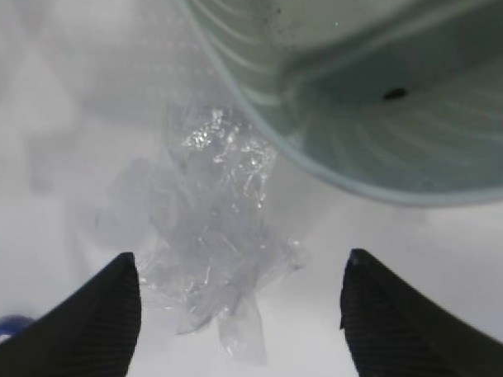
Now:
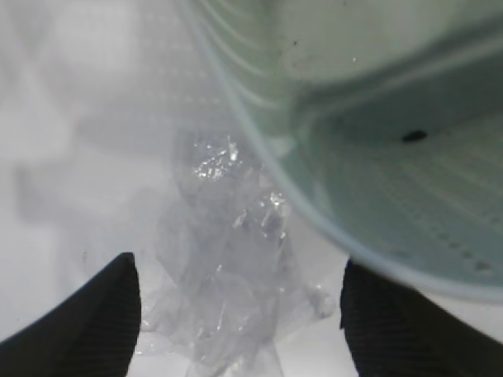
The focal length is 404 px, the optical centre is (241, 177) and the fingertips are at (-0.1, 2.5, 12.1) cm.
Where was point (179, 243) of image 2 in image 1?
[170, 207]
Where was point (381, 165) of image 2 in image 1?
[360, 122]
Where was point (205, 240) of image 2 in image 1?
[193, 204]
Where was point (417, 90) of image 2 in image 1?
[398, 49]
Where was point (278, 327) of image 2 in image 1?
[258, 279]
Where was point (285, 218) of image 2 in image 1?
[266, 179]
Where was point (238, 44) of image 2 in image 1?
[226, 15]
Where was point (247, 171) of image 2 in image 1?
[231, 138]
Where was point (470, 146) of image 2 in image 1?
[447, 99]
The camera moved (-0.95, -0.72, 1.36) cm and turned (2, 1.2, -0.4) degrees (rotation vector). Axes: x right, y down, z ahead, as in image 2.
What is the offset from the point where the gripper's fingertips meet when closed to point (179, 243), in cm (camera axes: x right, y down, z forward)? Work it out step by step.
In image 1: (170, 207)
Lens distortion: small
With the camera's turn undone = (170, 207) rotated by (-2, -1.2, 0.4) degrees = (161, 221)
Disparity in y = 221 - 243 = -22 px
Pixels from centre = 221 - 177 = 44 px
Depth = (focal length · move down - pixels from centre · move ahead) / disparity = (404 · (-0.72) - 44 · 1.36) / (-22) = (-290.88 - 59.84) / (-22) = -350.72 / (-22) = 15.9 cm
Right of the camera = (x - centre x) · depth / focal length = (179 - 241) · 15.9 / 404 = -2.4 cm
Down from the camera = (y - centre y) · depth / focal length = (243 - 177) · 15.9 / 404 = 2.6 cm
Offset = (right, down, depth) - fingertips = (-2.4, 2.6, 15.9) - (-0.1, 2.5, 12.1) = (-2.3, 0.1, 3.8) cm
Between the fingers? no
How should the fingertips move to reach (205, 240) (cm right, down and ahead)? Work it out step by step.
In image 1: (193, 204)
Lens distortion: small
With the camera's turn undone = (193, 204) rotated by (-2, -1.2, 0.4) degrees = (184, 218)
Disparity in y = 218 - 240 = -22 px
Pixels from centre = 218 - 177 = 41 px
Depth = (focal length · move down - pixels from centre · move ahead) / disparity = (404 · (-0.72) - 41 · 1.36) / (-22) = (-290.88 - 55.76) / (-22) = -346.64 / (-22) = 15.8 cm
Right of the camera = (x - centre x) · depth / focal length = (205 - 241) · 15.8 / 404 = -1.4 cm
Down from the camera = (y - centre y) · depth / focal length = (240 - 177) · 15.8 / 404 = 2.5 cm
Offset = (right, down, depth) - fingertips = (-1.4, 2.5, 15.8) - (-0.1, 2.5, 12.1) = (-1.3, 0.0, 3.7) cm
Between the fingers? no
